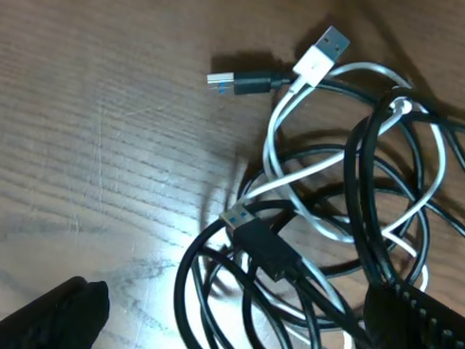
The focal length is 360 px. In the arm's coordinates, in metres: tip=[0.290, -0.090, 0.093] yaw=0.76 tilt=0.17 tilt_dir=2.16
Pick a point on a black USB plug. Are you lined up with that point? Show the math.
Black USB plug: at (273, 254)
Where the gripper would land: (232, 202)
Offset right in the image: about 0.017 m
Offset up in the image: about -0.014 m
Image right, in the arm's axes = (cos(yaw), sin(yaw)) = (cos(0.76), sin(0.76)) = (0.725, 0.689)
Image up, in the arm's axes = (-sin(yaw), cos(yaw)) = (-0.689, 0.725)
Move = offset right * image right + offset up * image up = 0.017 * (0.725, 0.689) + (-0.014) * (-0.689, 0.725) = (0.022, 0.002) m
Target = tip + move = (0.290, -0.090) + (0.022, 0.002) = (0.312, -0.088) m
Distance to move = sqrt(0.022^2 + 0.002^2) = 0.022 m
Lined up (within 0.02 m)? 0.022 >= 0.02, so no
